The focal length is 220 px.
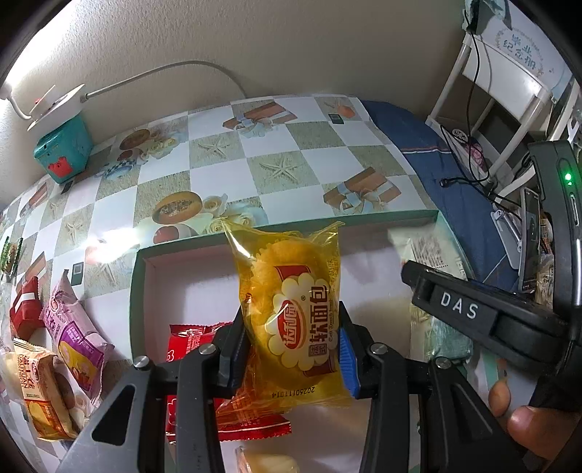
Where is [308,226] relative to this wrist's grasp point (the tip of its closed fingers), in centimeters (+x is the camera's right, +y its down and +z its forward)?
(1.5, -5.3, 4.5)

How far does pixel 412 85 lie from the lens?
34.5cm

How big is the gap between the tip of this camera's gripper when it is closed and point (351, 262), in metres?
0.084

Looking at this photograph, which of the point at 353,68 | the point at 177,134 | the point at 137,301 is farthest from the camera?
the point at 353,68

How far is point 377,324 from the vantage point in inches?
6.61

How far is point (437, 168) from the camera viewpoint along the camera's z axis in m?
0.287

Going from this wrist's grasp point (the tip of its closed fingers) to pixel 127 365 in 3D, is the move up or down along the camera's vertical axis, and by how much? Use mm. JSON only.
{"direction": "down", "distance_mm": 59}

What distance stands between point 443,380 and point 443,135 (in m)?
0.511

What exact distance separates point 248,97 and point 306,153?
0.555 feet

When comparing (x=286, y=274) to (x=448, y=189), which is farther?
(x=448, y=189)

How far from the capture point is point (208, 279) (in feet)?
0.552

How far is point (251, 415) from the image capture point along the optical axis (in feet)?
0.314

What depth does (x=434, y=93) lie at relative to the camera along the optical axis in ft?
1.205

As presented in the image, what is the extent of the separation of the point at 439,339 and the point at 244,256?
0.519ft

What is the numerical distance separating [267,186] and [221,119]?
0.146 metres

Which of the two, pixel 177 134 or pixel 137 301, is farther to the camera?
pixel 177 134

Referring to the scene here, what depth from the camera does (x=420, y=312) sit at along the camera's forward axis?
0.523ft

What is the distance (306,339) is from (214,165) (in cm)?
21.3

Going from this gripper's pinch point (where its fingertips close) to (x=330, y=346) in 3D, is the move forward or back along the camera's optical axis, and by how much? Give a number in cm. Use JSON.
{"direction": "back", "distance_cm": 3.9}

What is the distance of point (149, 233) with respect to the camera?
0.182 m

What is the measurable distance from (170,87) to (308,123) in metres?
0.219

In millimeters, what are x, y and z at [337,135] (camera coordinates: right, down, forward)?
(66, -159, 276)

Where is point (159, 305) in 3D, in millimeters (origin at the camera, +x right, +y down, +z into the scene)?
(-104, 44, 153)

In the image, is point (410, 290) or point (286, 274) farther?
point (410, 290)

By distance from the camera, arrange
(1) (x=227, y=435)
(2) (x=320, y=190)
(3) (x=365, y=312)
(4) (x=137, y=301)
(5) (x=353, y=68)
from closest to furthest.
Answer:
(1) (x=227, y=435) → (4) (x=137, y=301) → (3) (x=365, y=312) → (2) (x=320, y=190) → (5) (x=353, y=68)

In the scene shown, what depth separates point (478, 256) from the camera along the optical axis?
0.220 metres

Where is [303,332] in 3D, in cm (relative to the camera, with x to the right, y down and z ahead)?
(0.6, 3.4, 8.9)
